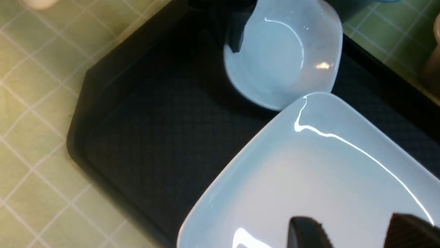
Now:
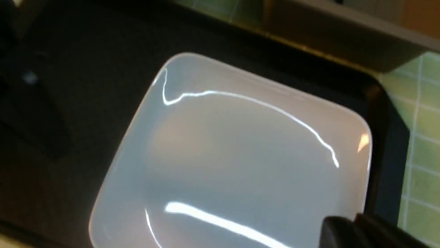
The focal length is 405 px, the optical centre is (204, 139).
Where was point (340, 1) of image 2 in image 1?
out of view
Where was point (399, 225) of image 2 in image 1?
out of view
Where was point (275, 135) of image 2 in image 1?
[394, 197]
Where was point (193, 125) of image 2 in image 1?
[312, 156]
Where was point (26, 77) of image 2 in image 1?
moved
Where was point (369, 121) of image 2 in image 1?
out of view
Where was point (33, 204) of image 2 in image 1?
[144, 180]
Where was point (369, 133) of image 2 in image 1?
out of view
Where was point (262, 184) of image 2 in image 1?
[363, 242]
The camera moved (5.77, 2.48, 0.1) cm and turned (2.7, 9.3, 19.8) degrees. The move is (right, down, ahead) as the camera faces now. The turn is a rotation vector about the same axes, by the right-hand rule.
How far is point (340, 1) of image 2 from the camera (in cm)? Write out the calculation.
In image 1: out of view, so can't triangulate
Depth by eye ≈ 51.9 cm
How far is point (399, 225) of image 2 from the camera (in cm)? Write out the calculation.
In image 1: out of view, so can't triangulate
Depth by eye ≈ 40.4 cm
